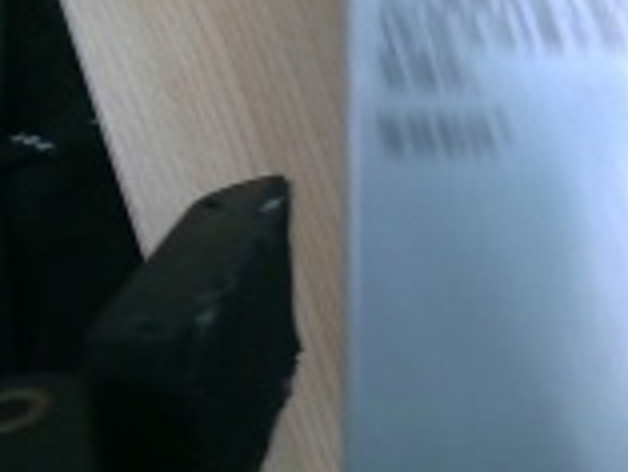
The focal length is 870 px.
Taking depth into account, pixel [134, 170] and pixel [102, 250] are 1.2 inches apart.
The distance between the lens and pixel [102, 250] is 7.2 inches.
Seen from the camera, pixel [134, 170] lies at a depth of 6.3 inches.
Measured in 3D, the distance from pixel [6, 170] to pixel [70, 282] is 1.0 inches.
Comparing pixel [70, 282] with pixel [198, 166], the nearer to the camera is pixel [198, 166].
Between pixel [6, 170] and pixel [326, 166], the nearer to the camera turns out to be pixel [326, 166].
